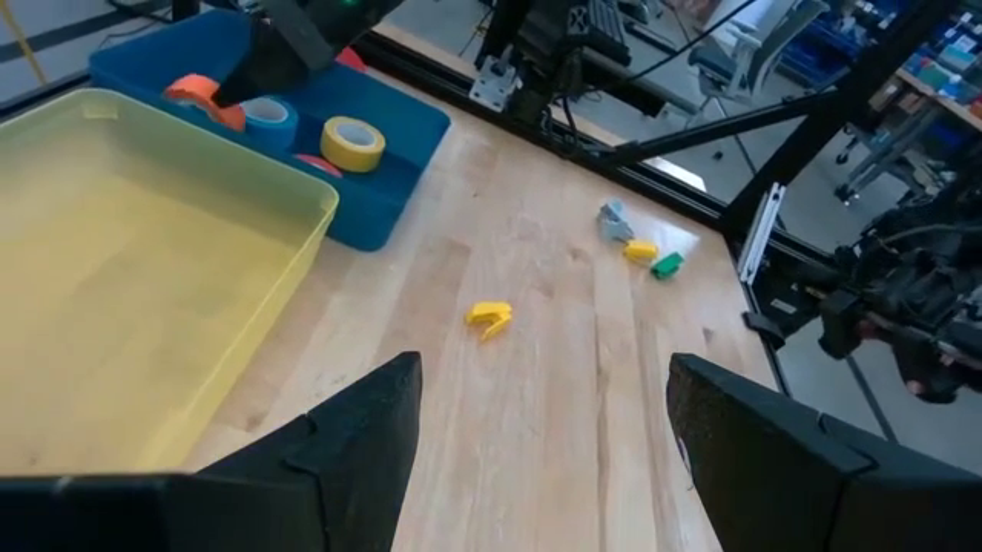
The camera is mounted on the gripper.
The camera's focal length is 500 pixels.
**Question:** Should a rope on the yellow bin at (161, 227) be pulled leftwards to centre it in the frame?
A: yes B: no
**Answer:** B: no

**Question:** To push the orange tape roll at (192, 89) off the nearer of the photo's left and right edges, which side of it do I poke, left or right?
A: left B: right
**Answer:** B: right

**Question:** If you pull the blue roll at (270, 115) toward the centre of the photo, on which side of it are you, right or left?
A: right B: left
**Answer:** A: right

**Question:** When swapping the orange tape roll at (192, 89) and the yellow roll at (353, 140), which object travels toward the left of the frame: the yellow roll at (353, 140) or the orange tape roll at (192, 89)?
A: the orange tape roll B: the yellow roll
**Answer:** B: the yellow roll

